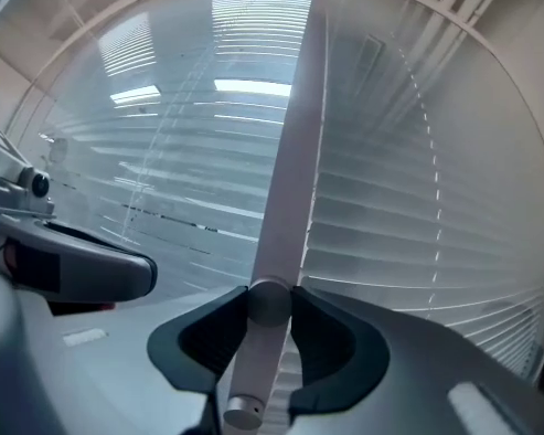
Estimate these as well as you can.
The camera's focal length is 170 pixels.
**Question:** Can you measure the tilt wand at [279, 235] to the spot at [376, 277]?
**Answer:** 10.6 centimetres

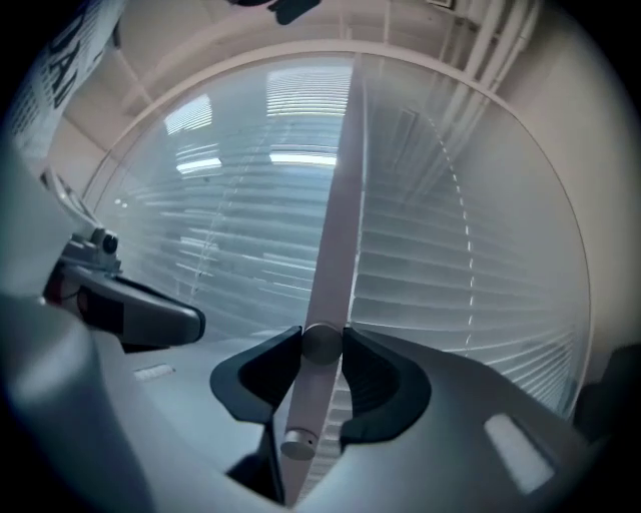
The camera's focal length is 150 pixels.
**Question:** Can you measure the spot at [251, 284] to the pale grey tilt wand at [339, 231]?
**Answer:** 10.8 centimetres

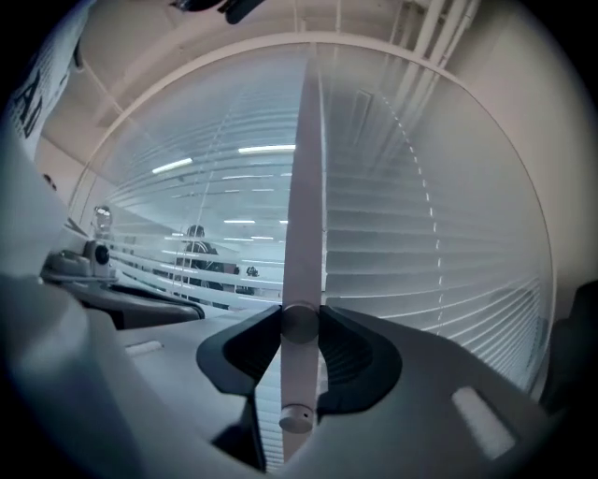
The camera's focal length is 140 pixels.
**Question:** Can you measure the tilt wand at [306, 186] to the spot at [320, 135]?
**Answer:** 6.7 centimetres

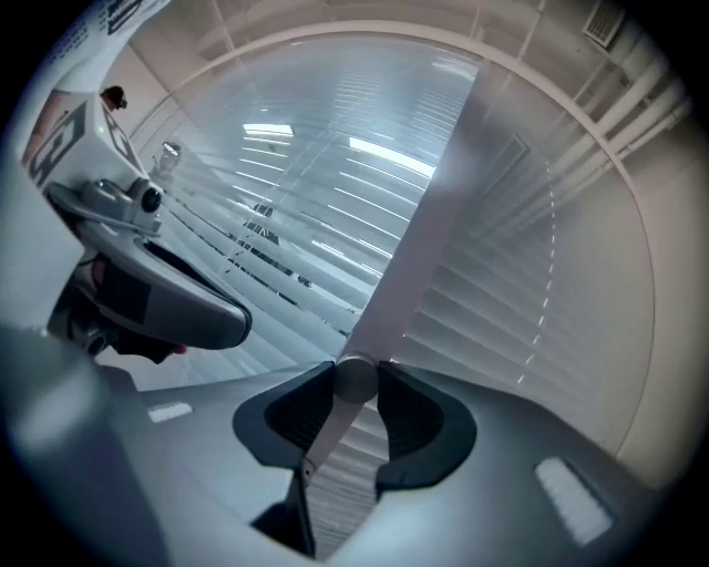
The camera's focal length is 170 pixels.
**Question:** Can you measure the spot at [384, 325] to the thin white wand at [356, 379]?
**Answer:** 4.3 centimetres

